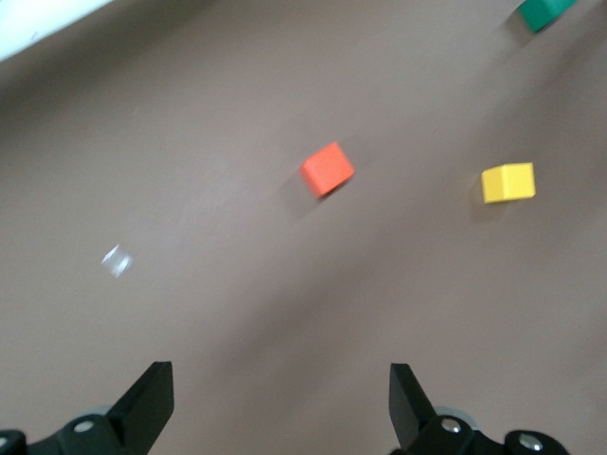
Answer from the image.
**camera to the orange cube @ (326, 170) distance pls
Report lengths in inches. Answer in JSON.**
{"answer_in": 19.2}

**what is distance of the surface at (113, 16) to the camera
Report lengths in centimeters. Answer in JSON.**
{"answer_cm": 48.2}

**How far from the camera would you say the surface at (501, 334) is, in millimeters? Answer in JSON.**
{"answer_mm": 571}

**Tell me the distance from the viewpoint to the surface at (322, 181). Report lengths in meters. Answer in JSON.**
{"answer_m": 0.486}

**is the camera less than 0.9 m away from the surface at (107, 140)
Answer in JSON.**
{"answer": true}

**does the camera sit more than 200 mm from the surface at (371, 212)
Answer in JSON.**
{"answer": true}

